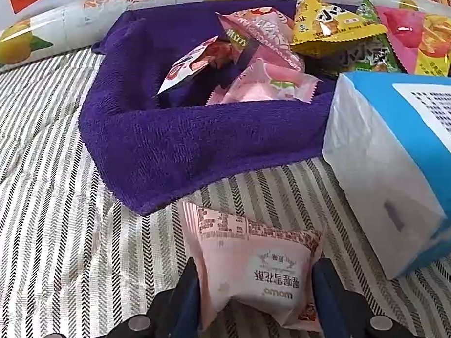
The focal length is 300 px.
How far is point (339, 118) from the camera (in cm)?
14.6
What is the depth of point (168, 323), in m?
0.076
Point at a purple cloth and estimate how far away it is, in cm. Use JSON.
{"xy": [154, 149], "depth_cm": 13.4}
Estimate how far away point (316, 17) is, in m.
0.189
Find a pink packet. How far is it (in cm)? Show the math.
Position in the image: (254, 264)
Edge pixels: (196, 264), (311, 266)
Apparent size = sqrt((311 - 196)**2 + (266 - 264)**2) = 115 px
Real size ~ 4.4 cm
Distance = focal length * real size / apparent size = 300 * 4.4 / 115 = 11.5 cm
